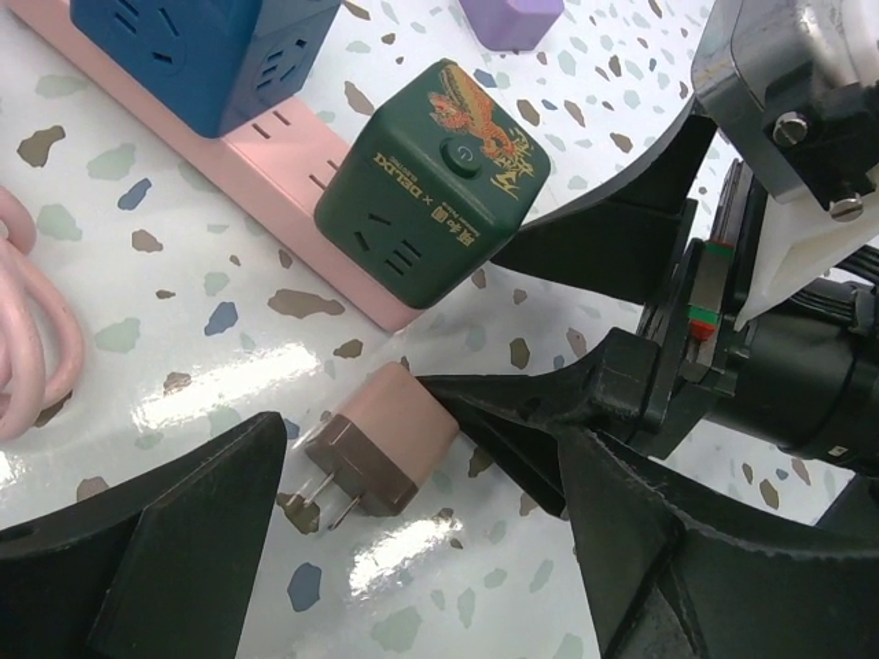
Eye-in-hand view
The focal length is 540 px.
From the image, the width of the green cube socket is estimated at 3 in.
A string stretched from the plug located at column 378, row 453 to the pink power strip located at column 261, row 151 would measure 5 in.
